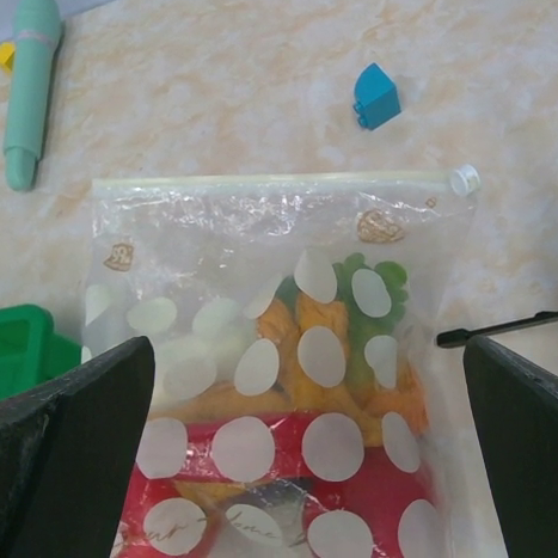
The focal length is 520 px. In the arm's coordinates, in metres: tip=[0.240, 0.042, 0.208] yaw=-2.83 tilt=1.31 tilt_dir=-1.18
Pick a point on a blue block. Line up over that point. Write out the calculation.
Blue block: at (376, 100)
Where the gripper would land: (379, 415)
Error right in the image ≈ 0.002 m
Error up in the image ≈ 0.239 m
Image right, in the arm's axes = (cos(yaw), sin(yaw)) = (cos(-2.83), sin(-2.83)) = (-0.952, -0.307)
Image up, in the arm's axes = (-sin(yaw), cos(yaw)) = (0.307, -0.952)
Move = error right × image right + error up × image up = 0.002 × (-0.952, -0.307) + 0.239 × (0.307, -0.952) = (0.071, -0.228) m
Goal = tip + move = (0.240, 0.042) + (0.071, -0.228) = (0.311, -0.186) m
Length of the move = √(0.071² + (-0.228)²) = 0.239 m
Lined up already (within 0.02 m)? 0.239 ≥ 0.02, so no
